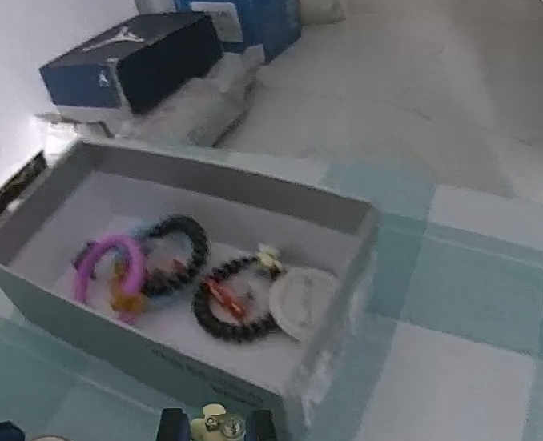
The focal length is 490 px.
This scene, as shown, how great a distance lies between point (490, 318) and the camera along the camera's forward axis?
229mm

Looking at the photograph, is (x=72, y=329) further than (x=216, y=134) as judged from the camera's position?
No

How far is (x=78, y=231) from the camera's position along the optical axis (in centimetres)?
29.0

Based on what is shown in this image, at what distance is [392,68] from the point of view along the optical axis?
50.84 inches

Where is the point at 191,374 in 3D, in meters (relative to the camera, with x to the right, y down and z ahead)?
(-0.030, 0.058, 0.179)

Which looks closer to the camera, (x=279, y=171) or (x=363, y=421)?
(x=363, y=421)

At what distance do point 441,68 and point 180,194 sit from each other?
1.21 m

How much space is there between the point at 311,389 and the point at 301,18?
150.0cm

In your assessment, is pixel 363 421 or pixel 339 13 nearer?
pixel 363 421

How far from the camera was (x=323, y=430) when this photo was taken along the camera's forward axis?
20.1cm

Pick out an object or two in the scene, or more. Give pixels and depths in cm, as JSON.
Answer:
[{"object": "white badge", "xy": [306, 302], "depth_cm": 24.0}, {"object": "grey box", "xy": [126, 334], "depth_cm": 18.4}, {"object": "small pale yellow charm", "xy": [218, 432], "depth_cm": 11.5}, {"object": "dark shoebox", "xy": [134, 62], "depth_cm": 94.0}]

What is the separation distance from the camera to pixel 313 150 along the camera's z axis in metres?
1.05

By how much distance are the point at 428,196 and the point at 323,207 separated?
3.97 inches

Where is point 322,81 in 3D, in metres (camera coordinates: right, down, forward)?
(0.138, -0.369, 1.266)

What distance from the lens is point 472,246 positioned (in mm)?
263

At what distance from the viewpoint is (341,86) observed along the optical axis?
1240mm

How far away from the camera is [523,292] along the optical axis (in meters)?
0.24

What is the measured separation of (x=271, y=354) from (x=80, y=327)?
0.301ft
